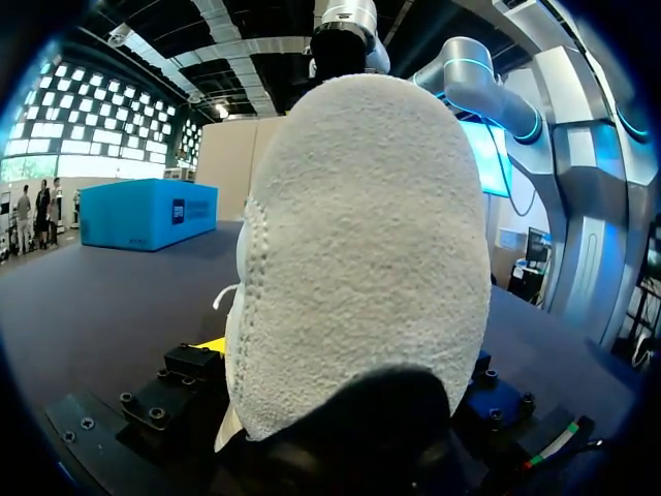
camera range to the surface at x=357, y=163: 5 cm
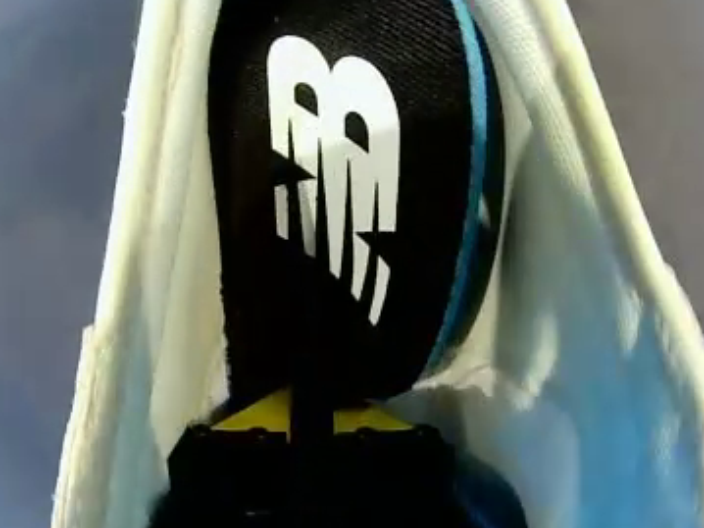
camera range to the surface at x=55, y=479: 14 cm
